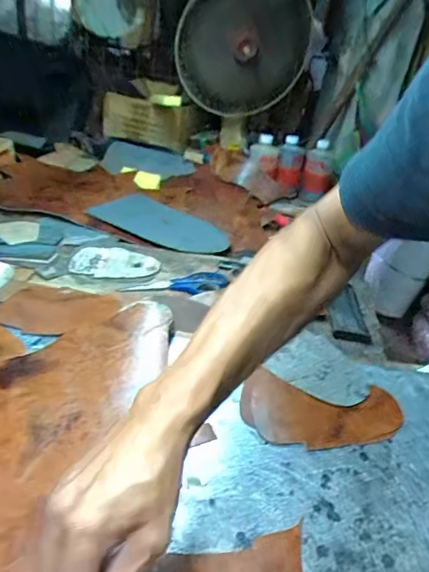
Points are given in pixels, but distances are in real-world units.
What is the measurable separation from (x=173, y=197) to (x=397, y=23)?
665 millimetres

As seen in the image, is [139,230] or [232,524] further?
[139,230]

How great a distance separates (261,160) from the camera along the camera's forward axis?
107.1 centimetres

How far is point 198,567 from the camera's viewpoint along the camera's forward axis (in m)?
0.340

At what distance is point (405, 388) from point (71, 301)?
0.456m

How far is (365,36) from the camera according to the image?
1.028 m

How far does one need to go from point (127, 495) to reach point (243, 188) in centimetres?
90.0

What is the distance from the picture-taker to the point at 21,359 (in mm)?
514

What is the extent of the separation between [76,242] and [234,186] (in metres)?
0.429

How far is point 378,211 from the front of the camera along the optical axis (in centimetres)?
32.5

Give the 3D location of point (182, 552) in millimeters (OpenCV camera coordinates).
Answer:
(-26, 214, 348)

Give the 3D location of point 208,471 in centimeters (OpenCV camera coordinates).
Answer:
(-0.6, 17.8, 41.5)

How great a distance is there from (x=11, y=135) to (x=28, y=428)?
103.5 centimetres

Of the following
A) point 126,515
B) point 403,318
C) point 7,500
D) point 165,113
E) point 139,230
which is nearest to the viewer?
point 126,515

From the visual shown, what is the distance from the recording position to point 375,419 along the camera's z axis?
466 millimetres

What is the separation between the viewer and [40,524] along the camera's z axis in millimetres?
363

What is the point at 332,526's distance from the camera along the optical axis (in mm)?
374

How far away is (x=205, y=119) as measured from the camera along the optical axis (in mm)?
1298

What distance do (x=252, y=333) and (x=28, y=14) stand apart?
49.57 inches

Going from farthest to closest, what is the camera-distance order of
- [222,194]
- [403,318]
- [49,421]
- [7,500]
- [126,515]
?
[403,318] → [222,194] → [49,421] → [7,500] → [126,515]

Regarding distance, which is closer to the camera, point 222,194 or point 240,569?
point 240,569

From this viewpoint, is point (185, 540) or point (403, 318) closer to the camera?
point (185, 540)

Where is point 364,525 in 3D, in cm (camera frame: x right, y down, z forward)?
(13.0, 20.7, 37.5)
